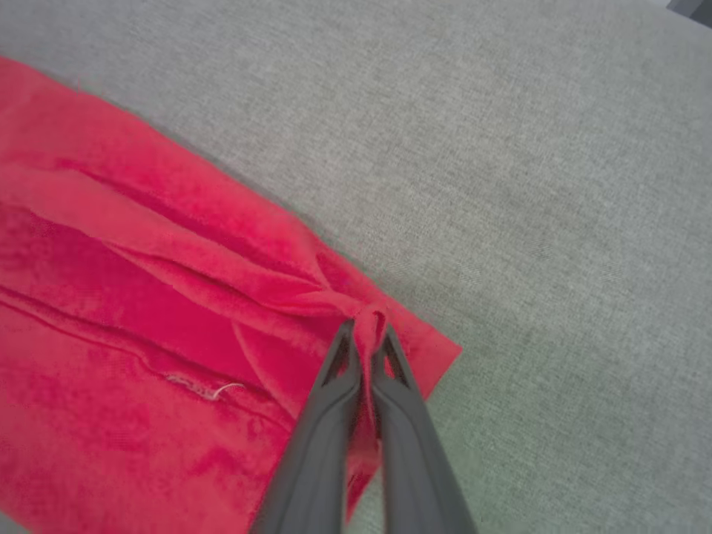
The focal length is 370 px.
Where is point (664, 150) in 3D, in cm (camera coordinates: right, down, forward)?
(14.8, -5.6, 16.8)

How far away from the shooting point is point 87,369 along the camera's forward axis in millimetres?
135

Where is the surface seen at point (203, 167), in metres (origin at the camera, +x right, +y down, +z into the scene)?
(-0.059, -0.039, 0.142)

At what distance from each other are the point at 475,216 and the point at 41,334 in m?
0.179

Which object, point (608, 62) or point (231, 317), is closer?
point (231, 317)

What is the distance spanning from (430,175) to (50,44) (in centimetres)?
20.4

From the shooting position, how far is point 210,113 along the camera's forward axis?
0.553ft

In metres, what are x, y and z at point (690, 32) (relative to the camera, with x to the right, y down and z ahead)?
(0.189, -0.133, 0.193)

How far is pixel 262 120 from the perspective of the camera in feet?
0.548

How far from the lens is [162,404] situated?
132 millimetres

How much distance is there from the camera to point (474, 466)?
0.139 meters

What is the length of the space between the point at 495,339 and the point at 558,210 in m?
0.064

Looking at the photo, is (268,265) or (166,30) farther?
(166,30)

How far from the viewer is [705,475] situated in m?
0.136

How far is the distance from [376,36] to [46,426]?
0.713 ft

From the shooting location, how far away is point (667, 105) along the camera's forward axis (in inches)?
6.94

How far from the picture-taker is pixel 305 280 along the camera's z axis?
0.124m

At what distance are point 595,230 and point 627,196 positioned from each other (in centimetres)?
2.5

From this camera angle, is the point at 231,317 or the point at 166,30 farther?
the point at 166,30

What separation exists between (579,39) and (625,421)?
0.187m

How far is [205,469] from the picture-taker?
0.418ft
